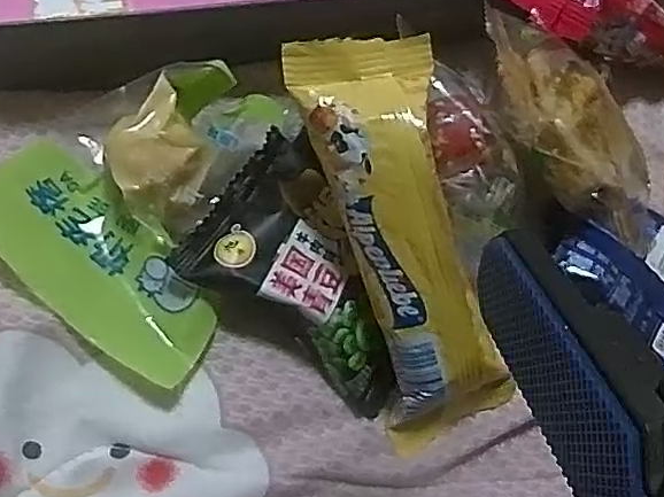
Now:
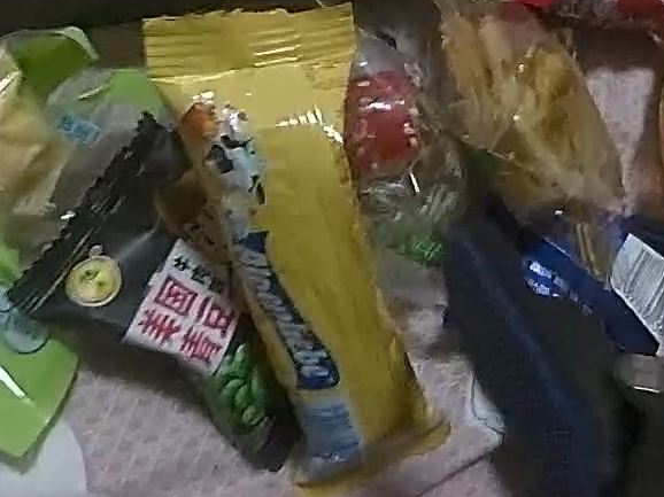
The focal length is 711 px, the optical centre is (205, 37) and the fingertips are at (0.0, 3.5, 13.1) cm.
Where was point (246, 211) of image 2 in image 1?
[357, 181]
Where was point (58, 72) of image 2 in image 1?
[201, 98]
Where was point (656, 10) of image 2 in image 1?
out of view
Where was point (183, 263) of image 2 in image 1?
[303, 237]
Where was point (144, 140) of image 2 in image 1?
[271, 147]
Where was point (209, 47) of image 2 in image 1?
[328, 65]
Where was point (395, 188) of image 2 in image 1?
[466, 178]
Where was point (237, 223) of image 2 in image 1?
[350, 192]
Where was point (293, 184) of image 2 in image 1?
[393, 159]
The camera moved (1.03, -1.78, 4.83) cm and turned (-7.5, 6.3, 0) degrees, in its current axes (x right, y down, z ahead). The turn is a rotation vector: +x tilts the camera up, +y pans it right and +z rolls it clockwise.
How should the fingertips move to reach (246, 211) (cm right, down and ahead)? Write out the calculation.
Match in image 1: (357, 181)
Lens distortion: small
With the camera's turn undone = (357, 181) rotated by (7.5, -6.3, 0) degrees = (275, 84)
Disparity in y = 84 − 211 = -127 px
Pixels from centre = 84 − 37 = 47 px
Depth = (focal length × move down − pixels from centre × move ahead) / disparity = (711 × (-1.78) − 47 × 4.83) / (-127) = (-1265.58 − 227.01) / (-127) = -1492.59 / (-127) = 11.8 cm
Right of the camera = (x − centre x) × depth / focal length = (246 − 205) × 11.8 / 711 = 0.7 cm
Down from the camera = (y − centre y) × depth / focal length = (211 − 37) × 11.8 / 711 = 2.9 cm
Offset = (right, down, depth) − fingertips = (0.7, 2.9, 11.8) − (0.0, 3.5, 13.1) = (0.7, -0.6, -1.3) cm
Is that point where the fingertips would close? yes
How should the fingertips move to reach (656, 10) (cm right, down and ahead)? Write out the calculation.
Match in image 1: out of view, so can't triangulate
Depth by eye ≈ 20.0 cm
Right of the camera ≈ 14.8 cm
Down from the camera ≈ -0.9 cm
Offset = (right, down, depth) − fingertips = (14.8, -0.9, 20.0) − (0.0, 3.5, 13.1) = (14.8, -4.4, 6.9) cm
Is that point where the fingertips would close? no
